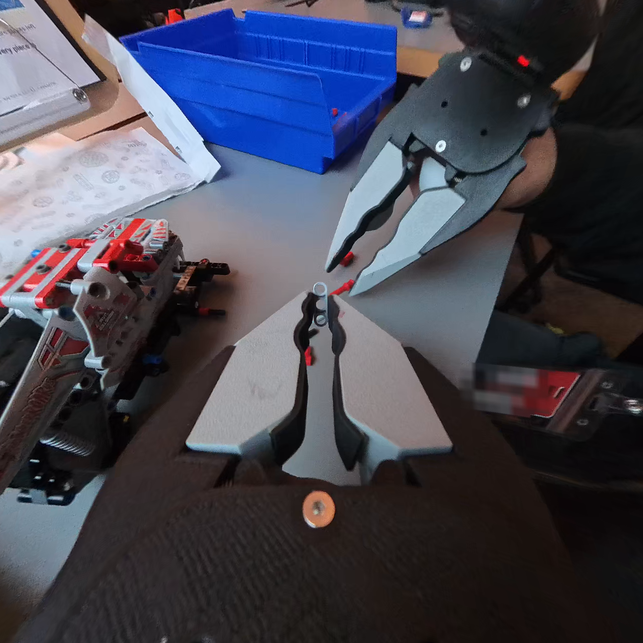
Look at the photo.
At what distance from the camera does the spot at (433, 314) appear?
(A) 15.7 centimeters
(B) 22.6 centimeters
(B) 22.6 centimeters
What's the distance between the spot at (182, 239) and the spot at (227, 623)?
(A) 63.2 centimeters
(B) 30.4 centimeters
(B) 30.4 centimeters
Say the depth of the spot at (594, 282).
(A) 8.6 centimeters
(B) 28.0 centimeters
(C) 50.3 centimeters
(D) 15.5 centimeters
(B) 28.0 centimeters
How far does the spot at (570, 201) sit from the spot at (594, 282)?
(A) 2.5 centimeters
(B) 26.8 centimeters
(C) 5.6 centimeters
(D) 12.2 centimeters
(D) 12.2 centimeters
